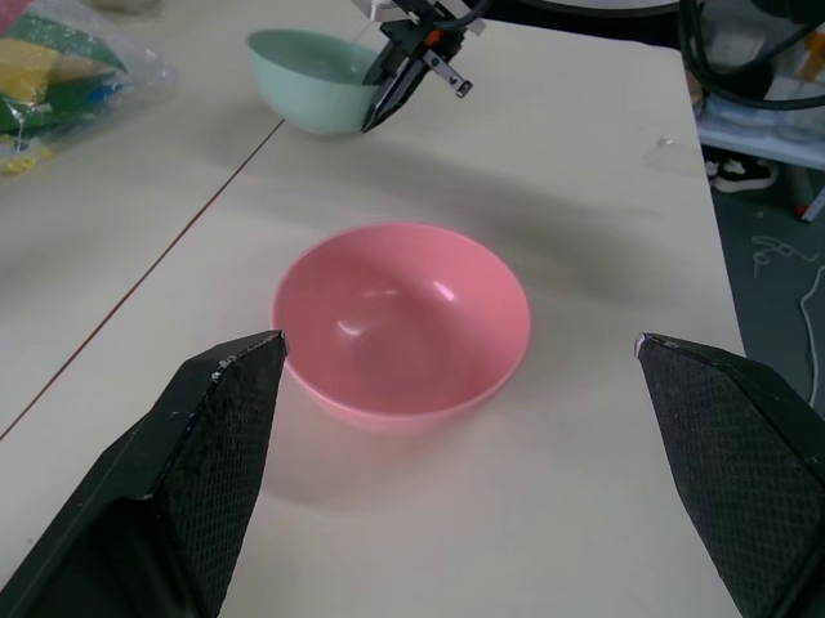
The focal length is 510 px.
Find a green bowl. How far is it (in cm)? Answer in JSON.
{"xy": [308, 80], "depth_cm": 36.0}
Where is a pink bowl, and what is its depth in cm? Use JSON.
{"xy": [401, 322], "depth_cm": 29.3}
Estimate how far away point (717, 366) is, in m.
0.075
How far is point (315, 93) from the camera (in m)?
0.367
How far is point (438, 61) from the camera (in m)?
0.347
